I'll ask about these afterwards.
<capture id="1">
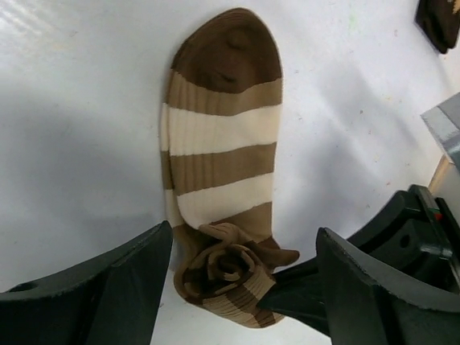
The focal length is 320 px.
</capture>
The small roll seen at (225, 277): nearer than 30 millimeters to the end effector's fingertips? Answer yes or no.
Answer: no
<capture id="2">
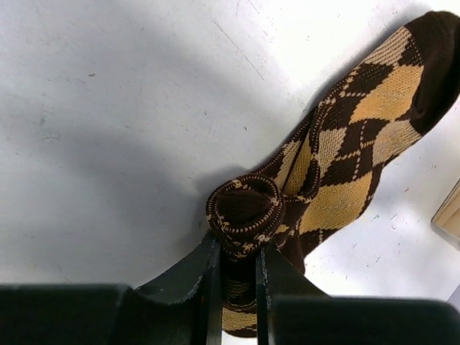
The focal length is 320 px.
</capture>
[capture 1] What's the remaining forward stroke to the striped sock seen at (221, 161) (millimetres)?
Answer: About 59 millimeters.
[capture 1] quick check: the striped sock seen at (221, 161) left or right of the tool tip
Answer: My answer: left.
